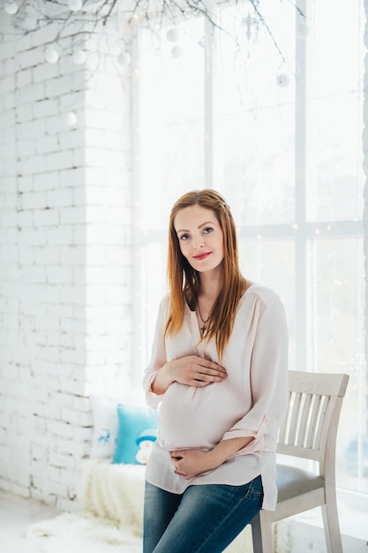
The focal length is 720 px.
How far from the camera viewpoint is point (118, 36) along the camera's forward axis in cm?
378

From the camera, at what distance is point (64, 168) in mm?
3748

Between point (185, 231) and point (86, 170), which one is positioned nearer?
point (185, 231)

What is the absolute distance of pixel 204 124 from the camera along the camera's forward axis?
3543mm

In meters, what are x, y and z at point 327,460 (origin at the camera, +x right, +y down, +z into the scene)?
(0.49, 0.63, 2.43)

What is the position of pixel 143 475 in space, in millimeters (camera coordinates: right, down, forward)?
(-189, 929, 3338)

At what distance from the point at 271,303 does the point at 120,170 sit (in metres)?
2.05

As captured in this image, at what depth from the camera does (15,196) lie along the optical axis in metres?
4.04

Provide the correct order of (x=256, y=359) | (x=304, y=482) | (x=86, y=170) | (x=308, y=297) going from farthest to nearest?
(x=86, y=170)
(x=308, y=297)
(x=304, y=482)
(x=256, y=359)

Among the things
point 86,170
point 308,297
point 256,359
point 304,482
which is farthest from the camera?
point 86,170

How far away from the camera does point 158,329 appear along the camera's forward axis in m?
2.26

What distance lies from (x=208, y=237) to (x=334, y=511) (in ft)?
3.44

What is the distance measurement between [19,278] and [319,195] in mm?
1828

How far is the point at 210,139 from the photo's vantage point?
138 inches

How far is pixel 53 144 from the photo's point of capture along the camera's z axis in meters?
3.80

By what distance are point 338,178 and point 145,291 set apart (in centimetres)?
132

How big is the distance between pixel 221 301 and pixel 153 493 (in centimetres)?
58

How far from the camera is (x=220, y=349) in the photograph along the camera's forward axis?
199 cm

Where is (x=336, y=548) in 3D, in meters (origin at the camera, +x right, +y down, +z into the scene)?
(0.51, 0.90, 2.37)

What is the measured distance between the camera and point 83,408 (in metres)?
3.69

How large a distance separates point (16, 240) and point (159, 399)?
2.09 m

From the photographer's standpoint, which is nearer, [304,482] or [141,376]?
[304,482]
